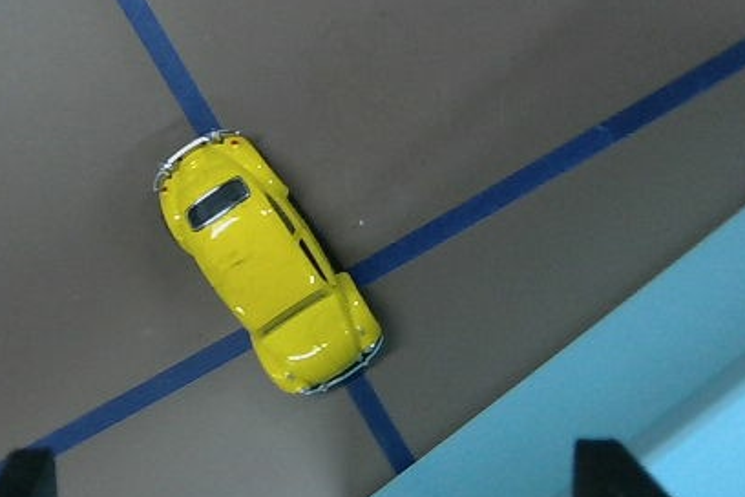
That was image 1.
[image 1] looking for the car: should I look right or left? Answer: left
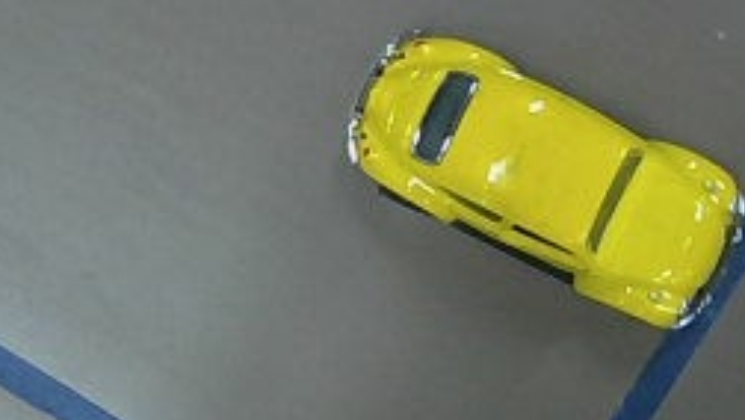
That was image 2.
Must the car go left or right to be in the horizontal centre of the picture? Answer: left
